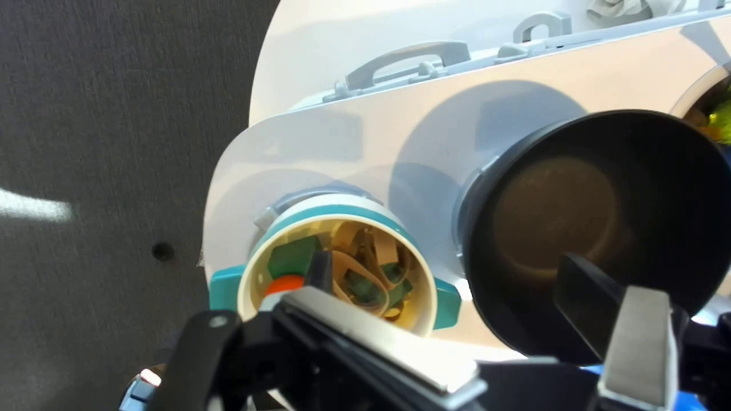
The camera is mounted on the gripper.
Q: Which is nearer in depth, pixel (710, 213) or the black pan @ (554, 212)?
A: pixel (710, 213)
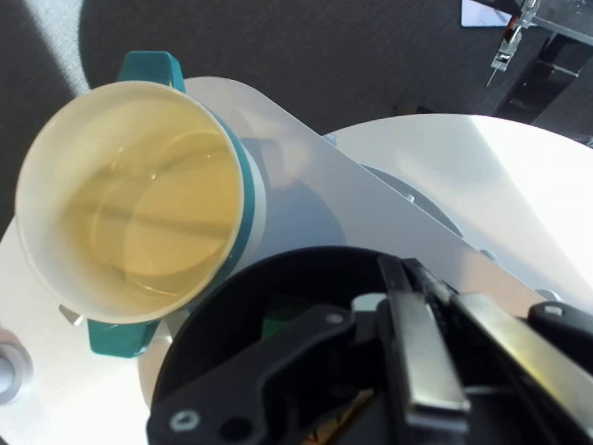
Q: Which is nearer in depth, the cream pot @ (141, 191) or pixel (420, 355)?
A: pixel (420, 355)
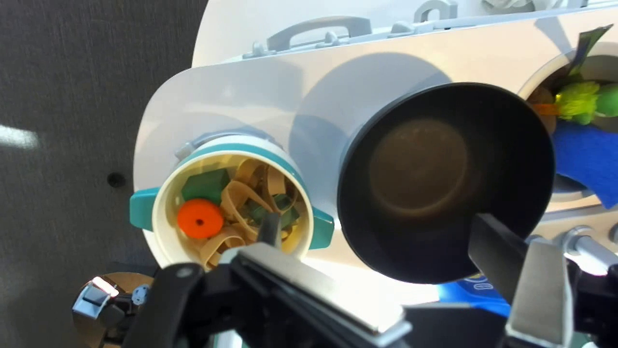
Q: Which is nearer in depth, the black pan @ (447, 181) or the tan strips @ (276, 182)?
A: tan strips
